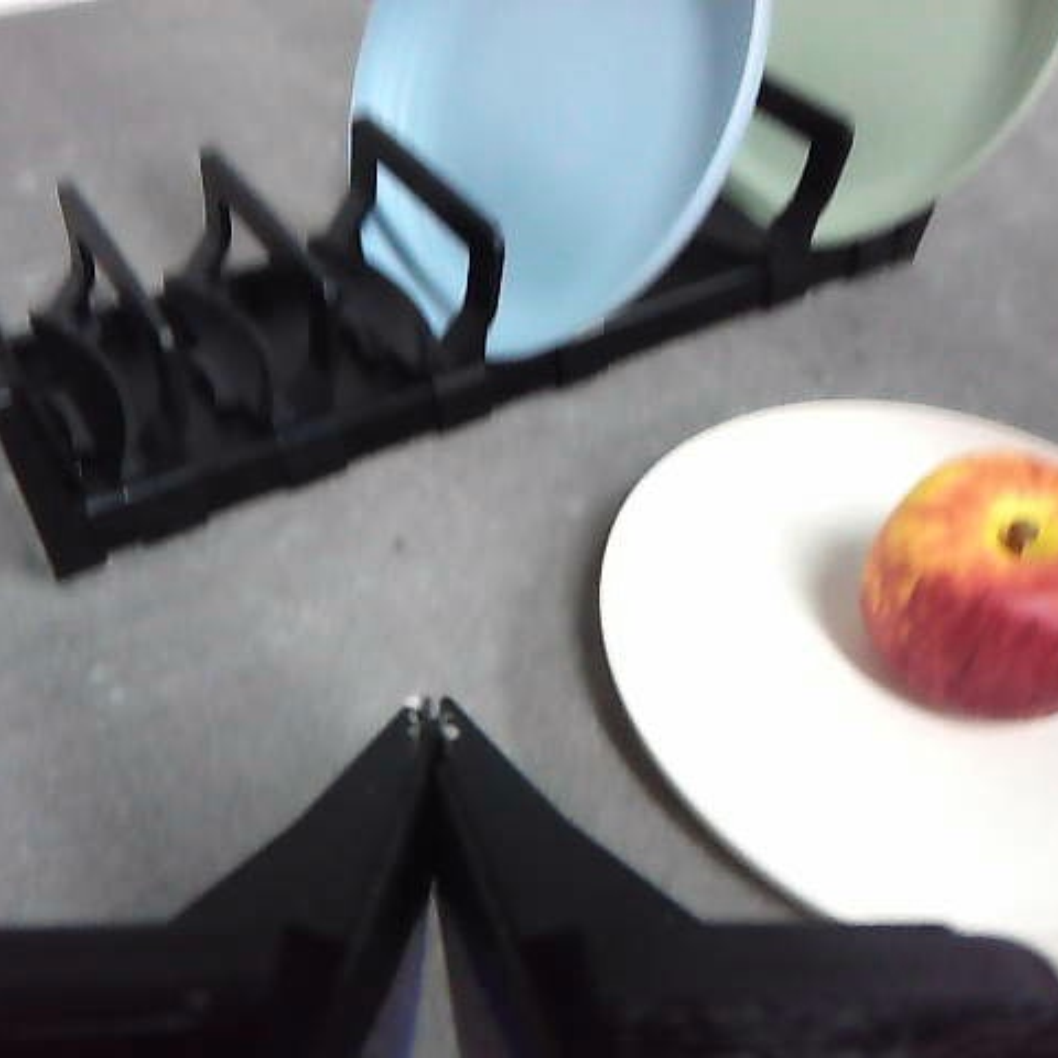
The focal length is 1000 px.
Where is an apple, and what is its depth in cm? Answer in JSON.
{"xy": [995, 585], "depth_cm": 26.4}
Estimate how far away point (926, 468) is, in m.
0.360
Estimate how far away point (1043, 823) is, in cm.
27.6
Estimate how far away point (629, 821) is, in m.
0.281
